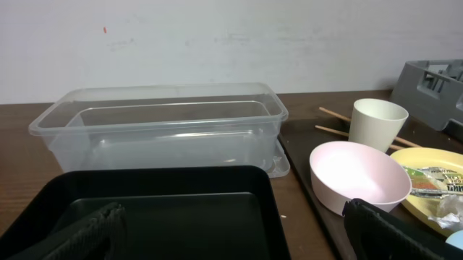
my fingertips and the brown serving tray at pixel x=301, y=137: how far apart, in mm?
373 millimetres
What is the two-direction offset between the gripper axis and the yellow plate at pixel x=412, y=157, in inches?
11.4 inches to the right, 5.2 inches down
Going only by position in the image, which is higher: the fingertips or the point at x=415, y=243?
the fingertips
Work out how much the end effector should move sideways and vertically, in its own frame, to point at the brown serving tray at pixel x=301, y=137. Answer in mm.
128 millimetres to the right, 135 millimetres down
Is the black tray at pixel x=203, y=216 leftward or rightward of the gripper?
left
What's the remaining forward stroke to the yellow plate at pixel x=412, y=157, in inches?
9.8 inches
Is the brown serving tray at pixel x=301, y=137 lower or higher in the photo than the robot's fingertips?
higher
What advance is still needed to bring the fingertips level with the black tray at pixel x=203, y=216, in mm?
143 millimetres
